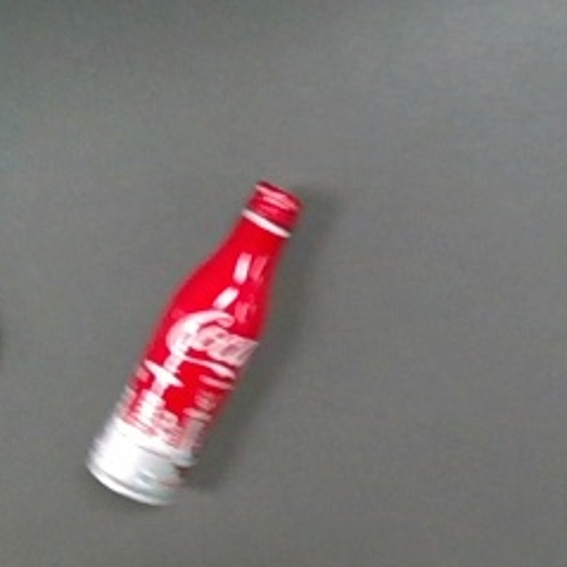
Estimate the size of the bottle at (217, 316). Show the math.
Real size ≈ 18.5 cm
Endpoints: (121, 492), (286, 192)
Size in pixels = √((286 - 121)² + (492 - 192)²) = 342 px
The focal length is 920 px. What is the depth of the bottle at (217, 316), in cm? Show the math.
Distance = focal length × real size / size in pixels = 920 × 18.5 / 342 = 49.8 cm
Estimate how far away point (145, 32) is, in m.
0.506
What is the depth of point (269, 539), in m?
0.552
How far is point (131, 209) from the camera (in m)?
0.522
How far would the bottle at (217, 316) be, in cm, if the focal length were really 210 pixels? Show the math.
Distance = focal length × real size / size in pixels = 210 × 18.5 / 342 = 11.4 cm
